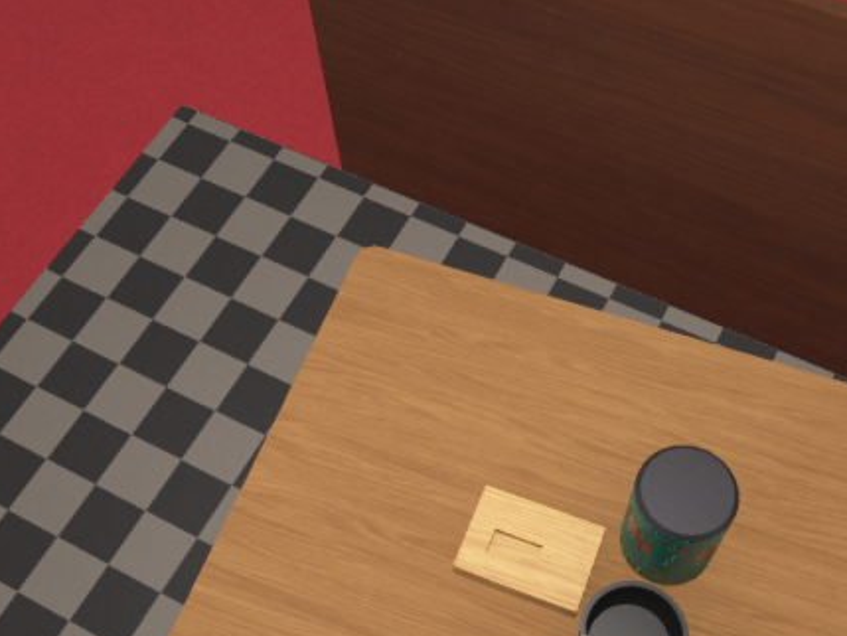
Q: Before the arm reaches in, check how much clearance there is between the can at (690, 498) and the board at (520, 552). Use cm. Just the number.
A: 1.2
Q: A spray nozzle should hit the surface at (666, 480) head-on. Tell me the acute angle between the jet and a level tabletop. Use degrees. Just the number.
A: 90
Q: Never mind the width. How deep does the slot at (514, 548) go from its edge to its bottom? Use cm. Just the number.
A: 0.8
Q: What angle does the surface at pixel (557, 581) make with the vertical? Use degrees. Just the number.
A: 90
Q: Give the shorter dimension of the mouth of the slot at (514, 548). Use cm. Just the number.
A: 2.0
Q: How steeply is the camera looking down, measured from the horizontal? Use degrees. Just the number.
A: 59
